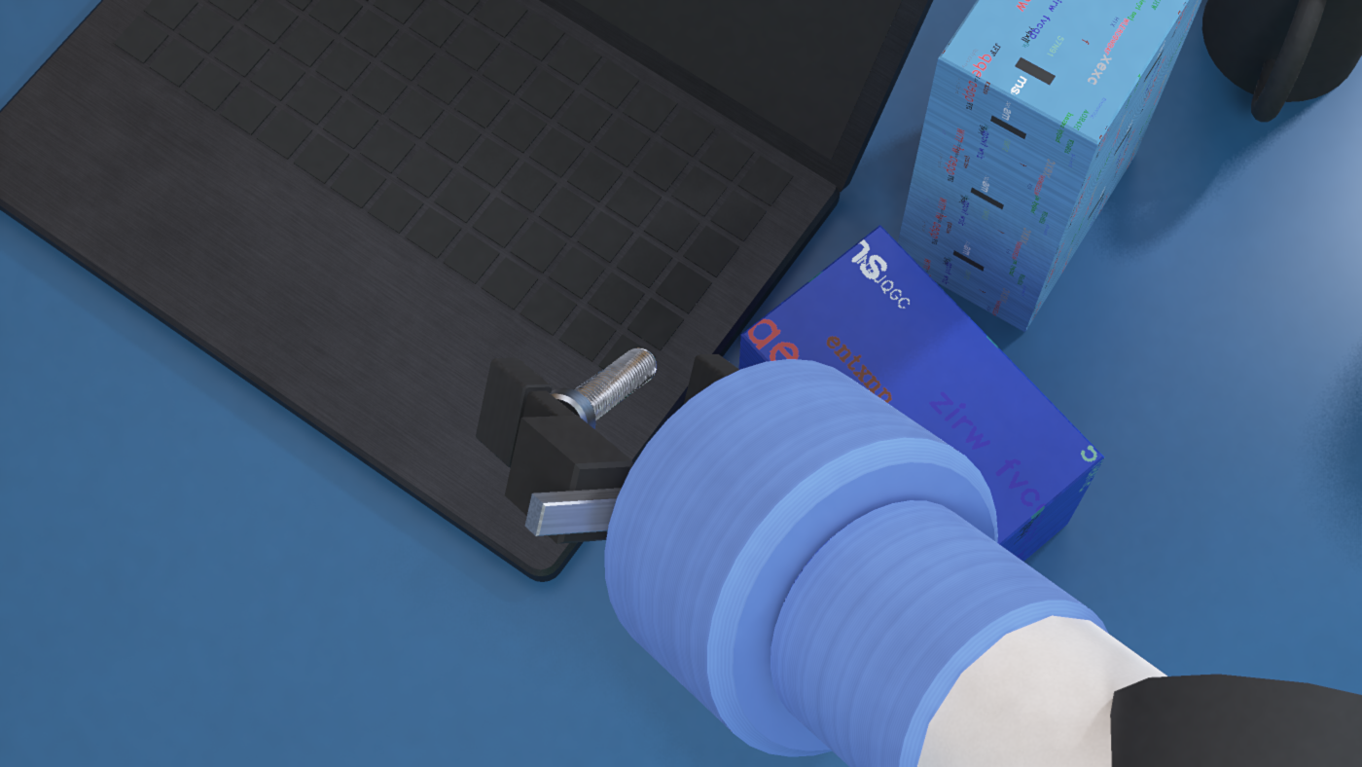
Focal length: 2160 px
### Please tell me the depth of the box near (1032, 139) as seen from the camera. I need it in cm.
about 72.4 centimeters

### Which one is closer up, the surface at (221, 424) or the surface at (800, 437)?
the surface at (800, 437)

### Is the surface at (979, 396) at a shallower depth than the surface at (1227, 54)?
yes

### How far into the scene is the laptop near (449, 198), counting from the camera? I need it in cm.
about 86.2 centimeters

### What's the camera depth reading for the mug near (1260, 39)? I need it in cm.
about 85.8 centimeters

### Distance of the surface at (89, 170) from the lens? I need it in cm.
about 86.8 centimeters

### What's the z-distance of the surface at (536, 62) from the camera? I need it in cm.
about 88.5 centimeters

